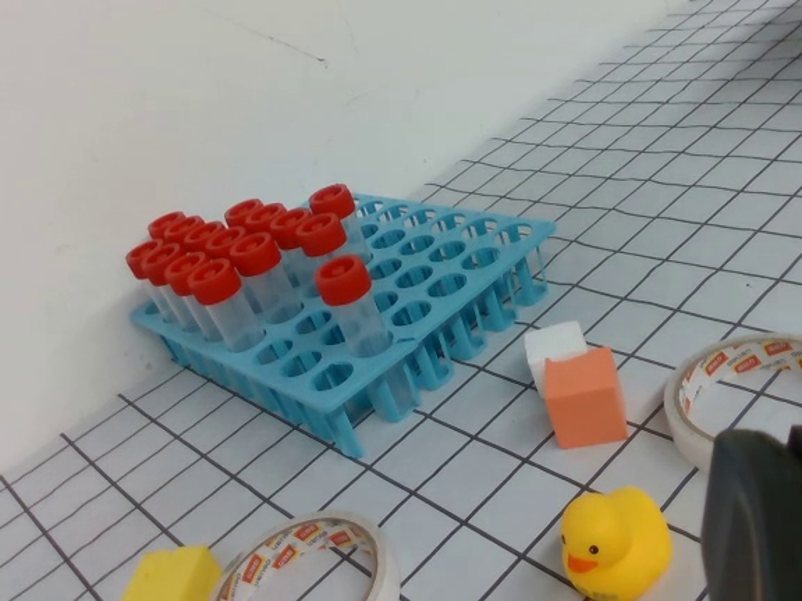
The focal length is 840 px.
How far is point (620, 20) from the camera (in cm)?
97.6
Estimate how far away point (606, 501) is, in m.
0.345
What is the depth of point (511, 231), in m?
0.555
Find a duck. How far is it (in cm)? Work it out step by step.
Pixel: (613, 546)
Edges: (563, 549), (671, 540)
Span in the image = sqrt((671 - 563)**2 + (549 - 540)**2) = 108 px
True span ~ 4.6 cm
Depth = focal length * true span / span in the image = 840 * 4.6 / 108 = 35.8 cm
